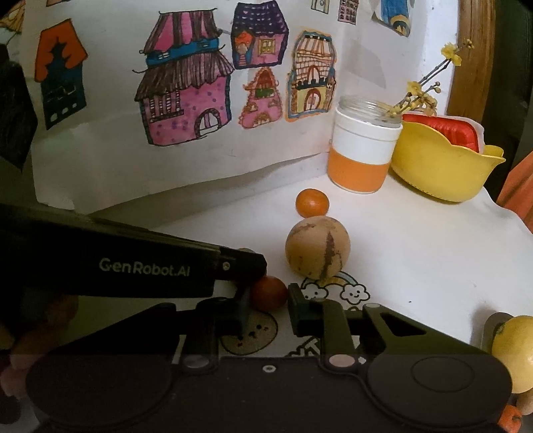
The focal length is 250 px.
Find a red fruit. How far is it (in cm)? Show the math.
Position in the image: (269, 293)
Endpoints: (269, 276), (269, 311)
Span in pixels = 311 - 276 = 35 px
Real span ~ 2.3 cm
Distance from the camera = focal length * real span / span in pixels = 250 * 2.3 / 35 = 16.4 cm
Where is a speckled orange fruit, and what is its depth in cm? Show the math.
Position in the image: (311, 202)
Endpoints: (296, 205), (328, 200)
Span in pixels = sqrt((328 - 296)**2 + (205 - 200)**2) = 32 px
Real span ~ 3.2 cm
Distance from the camera = focal length * real span / span in pixels = 250 * 3.2 / 32 = 25.0 cm
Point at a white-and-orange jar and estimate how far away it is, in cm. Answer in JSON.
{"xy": [365, 133], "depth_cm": 24.1}
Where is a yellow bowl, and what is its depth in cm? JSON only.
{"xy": [448, 172], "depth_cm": 24.6}
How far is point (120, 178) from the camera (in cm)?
16.9
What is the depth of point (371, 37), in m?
0.24
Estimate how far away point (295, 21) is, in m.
0.17
